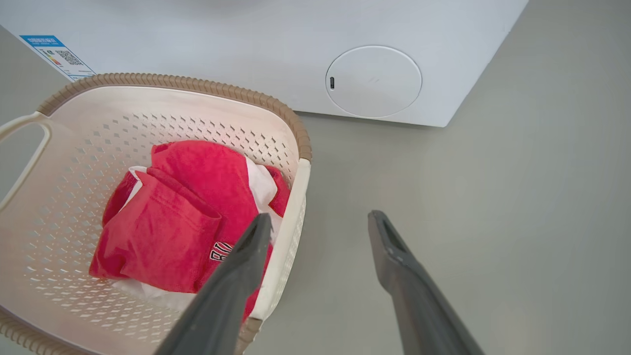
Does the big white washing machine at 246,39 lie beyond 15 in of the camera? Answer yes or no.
No.
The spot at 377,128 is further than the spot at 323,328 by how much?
Seen from the camera, the spot at 377,128 lies further off than the spot at 323,328 by about 3.3 in.
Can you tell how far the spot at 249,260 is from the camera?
The distance between the camera and the spot at 249,260 comes out to 3.2 in.
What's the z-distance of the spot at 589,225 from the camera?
By my estimate, the spot at 589,225 is 12.2 in from the camera.
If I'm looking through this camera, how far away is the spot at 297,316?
From the viewpoint of this photo, the spot at 297,316 is 12.1 in away.
